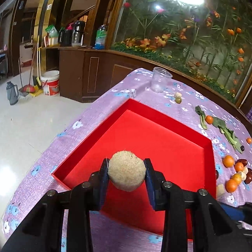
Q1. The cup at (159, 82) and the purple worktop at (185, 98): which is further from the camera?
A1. The purple worktop is further.

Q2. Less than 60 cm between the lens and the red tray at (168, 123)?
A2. yes

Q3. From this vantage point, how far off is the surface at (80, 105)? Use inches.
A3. Approximately 58.1 in.

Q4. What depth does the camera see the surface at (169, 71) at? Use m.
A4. About 1.128 m.

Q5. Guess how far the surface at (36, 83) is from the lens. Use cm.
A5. Around 148.9 cm.

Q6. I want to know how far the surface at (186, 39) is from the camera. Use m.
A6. It's about 0.907 m away.

